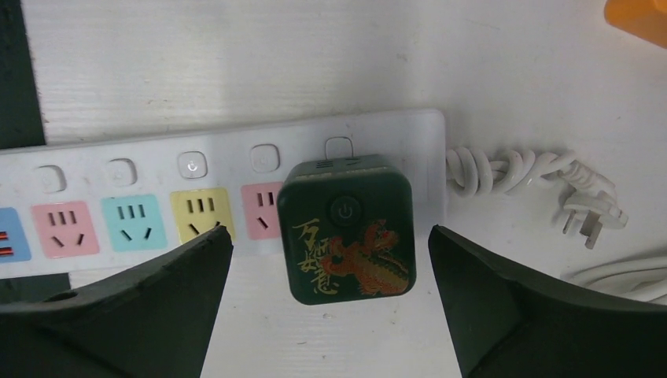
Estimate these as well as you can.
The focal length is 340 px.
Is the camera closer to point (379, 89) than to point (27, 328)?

No.

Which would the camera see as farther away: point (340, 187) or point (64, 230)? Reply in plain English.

Ranking point (340, 187) and point (64, 230) by depth, the farther comes out as point (64, 230).

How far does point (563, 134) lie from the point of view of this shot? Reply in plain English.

Looking through the camera, point (563, 134) is about 21.2 cm away.

